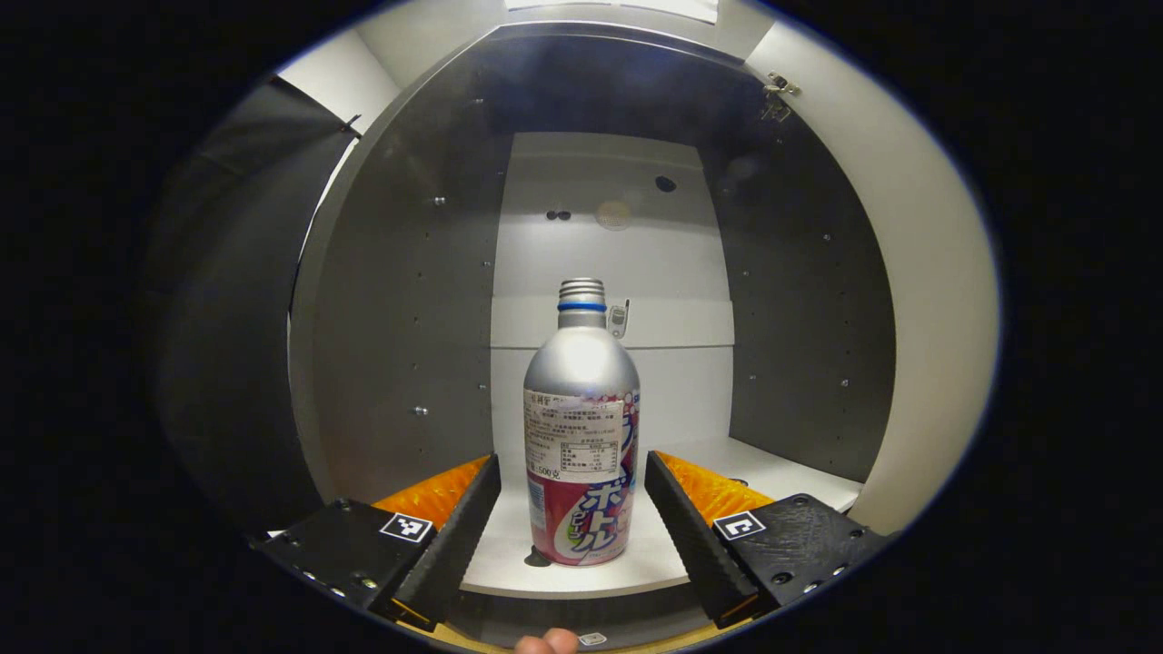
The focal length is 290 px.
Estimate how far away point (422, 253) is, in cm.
17.0
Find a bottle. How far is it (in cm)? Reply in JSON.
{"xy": [582, 427], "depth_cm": 12.2}
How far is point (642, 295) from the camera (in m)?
0.382
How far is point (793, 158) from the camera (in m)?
0.201
